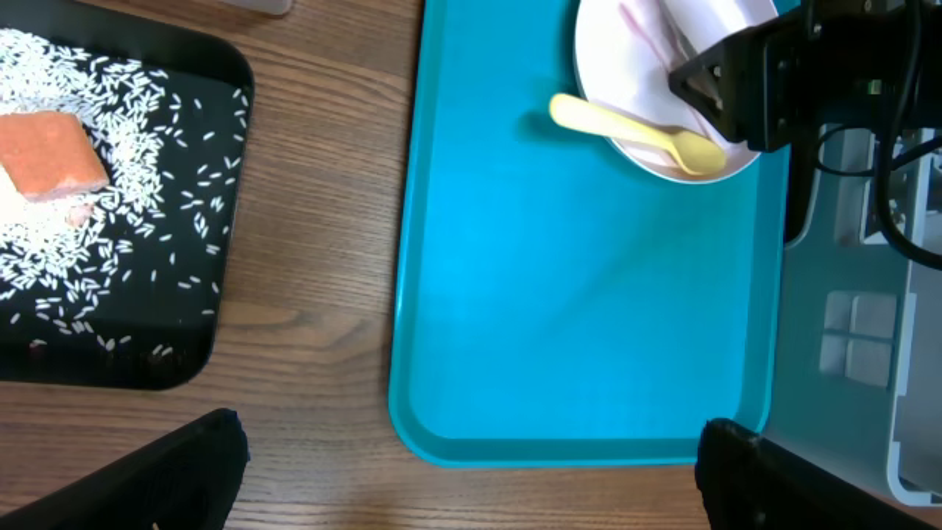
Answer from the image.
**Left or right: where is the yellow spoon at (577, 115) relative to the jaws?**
right

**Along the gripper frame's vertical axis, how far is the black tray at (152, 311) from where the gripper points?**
It's 71 mm down.

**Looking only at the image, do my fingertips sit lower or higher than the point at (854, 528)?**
The fingertips are higher in the image.

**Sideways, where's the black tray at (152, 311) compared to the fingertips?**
Approximately 184 mm to the left.

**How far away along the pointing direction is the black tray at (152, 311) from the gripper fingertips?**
About 163 mm.

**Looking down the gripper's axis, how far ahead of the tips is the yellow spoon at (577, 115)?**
Approximately 248 mm.

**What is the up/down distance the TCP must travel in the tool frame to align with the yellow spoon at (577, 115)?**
About 24 mm up.

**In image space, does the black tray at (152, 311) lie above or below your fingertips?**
The black tray at (152, 311) appears above the fingertips in the photo.

